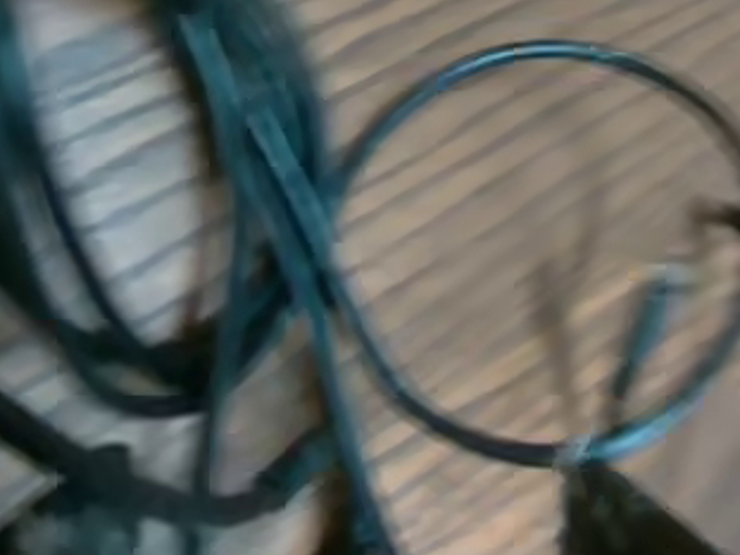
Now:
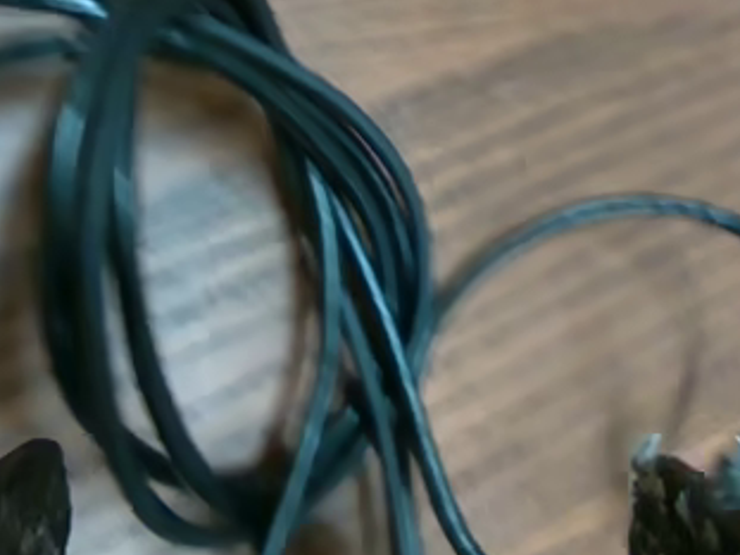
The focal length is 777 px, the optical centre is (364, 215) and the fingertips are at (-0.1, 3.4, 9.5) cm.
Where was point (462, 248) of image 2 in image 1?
[368, 109]
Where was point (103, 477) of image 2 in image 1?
[44, 353]
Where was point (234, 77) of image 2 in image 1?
out of view
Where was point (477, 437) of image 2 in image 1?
[395, 296]
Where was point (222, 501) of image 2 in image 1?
[158, 372]
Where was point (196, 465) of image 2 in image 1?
[128, 342]
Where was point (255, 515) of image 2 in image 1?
[183, 384]
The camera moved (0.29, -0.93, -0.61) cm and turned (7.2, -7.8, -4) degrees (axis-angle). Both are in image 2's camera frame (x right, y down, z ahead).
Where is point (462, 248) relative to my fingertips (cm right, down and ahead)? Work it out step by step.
In image 1: (368, 109)
Lens distortion: small
With the camera's turn undone = (368, 109) rotated by (-7.2, 7.8, 4) degrees = (478, 211)
Disparity in y = 211 - 248 = -37 px
Pixels from centre = 211 - 215 = -4 px
Depth = (focal length * move down - pixels from centre * move ahead) / disparity = (777 * (-0.93) - (-4) * (-0.61)) / (-37) = (-722.61 - 2.44) / (-37) = -725.05 / (-37) = 19.6 cm
Right of the camera = (x - centre x) * depth / focal length = (462 - 364) * 19.6 / 777 = 2.5 cm
Down from the camera = (y - centre y) * depth / focal length = (248 - 215) * 19.6 / 777 = 0.8 cm
From the fingertips = (right, down, depth) - fingertips = (2.5, 0.8, 19.6) - (-0.1, 3.4, 9.5) = (2.6, -2.6, 10.1) cm
Would the fingertips close on that exact spot? no
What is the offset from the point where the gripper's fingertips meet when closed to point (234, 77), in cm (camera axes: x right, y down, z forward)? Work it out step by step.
In image 1: out of view, so can't triangulate
Depth by eye ≈ 13.8 cm
Right of the camera = (x - centre x) * depth / focal length = (234 - 364) * 13.8 / 777 = -2.3 cm
Down from the camera = (y - centre y) * depth / focal length = (77 - 215) * 13.8 / 777 = -2.5 cm
From the fingertips = (right, down, depth) - fingertips = (-2.3, -2.5, 13.8) - (-0.1, 3.4, 9.5) = (-2.2, -5.9, 4.3) cm
Would the fingertips close on that exact spot? no
